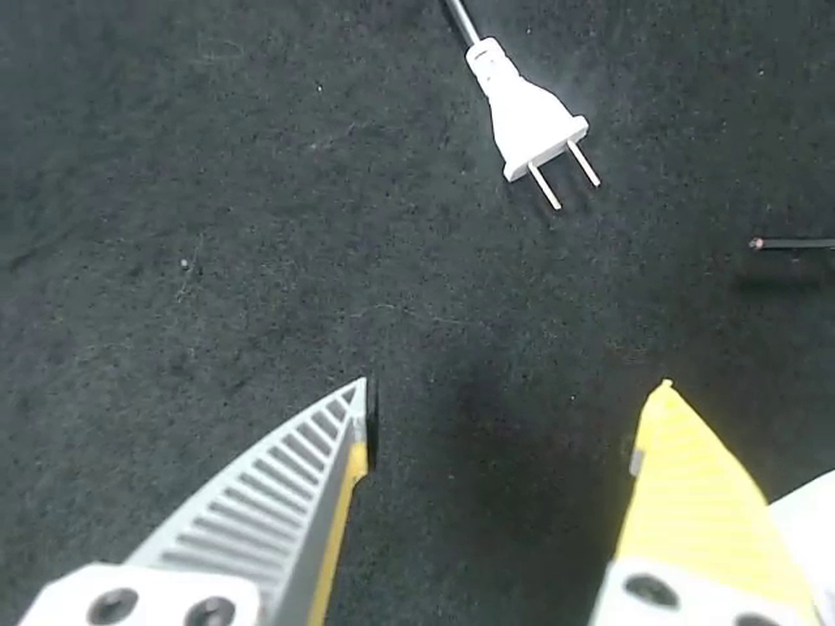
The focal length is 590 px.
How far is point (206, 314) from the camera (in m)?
0.166
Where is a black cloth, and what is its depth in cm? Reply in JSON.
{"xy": [262, 211], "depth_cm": 16.9}
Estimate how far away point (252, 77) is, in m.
0.172
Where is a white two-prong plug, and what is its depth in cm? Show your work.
Location: (535, 129)
Endpoints: (495, 133), (566, 109)
Apparent size = sqrt((566 - 495)^2 + (133 - 109)^2) = 75 px
Real size ≈ 2.0 cm
Depth = focal length * real size / apparent size = 590 * 2.0 / 75 = 15.7 cm
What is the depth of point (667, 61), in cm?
17.5
